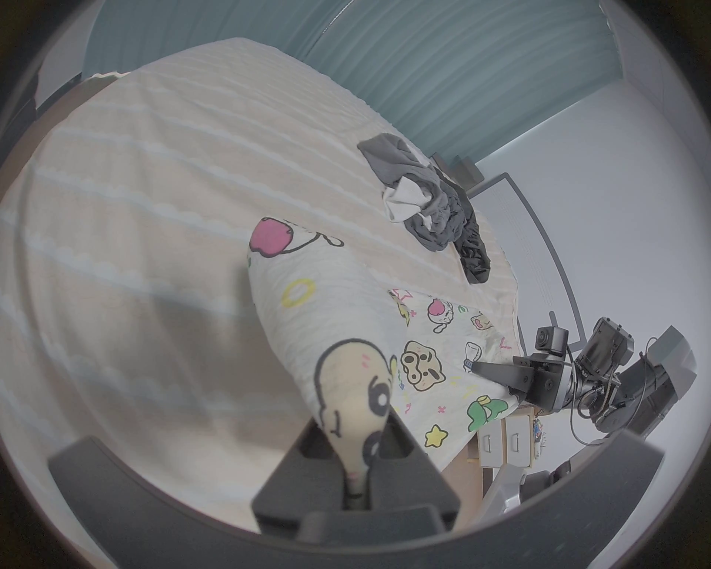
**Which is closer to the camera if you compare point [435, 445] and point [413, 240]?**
Point [435, 445]

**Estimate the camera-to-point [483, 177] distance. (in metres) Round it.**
1.41 m

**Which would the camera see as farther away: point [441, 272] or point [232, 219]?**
Point [441, 272]

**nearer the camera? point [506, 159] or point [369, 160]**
Point [369, 160]

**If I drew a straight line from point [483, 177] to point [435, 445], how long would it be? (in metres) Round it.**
2.03 m

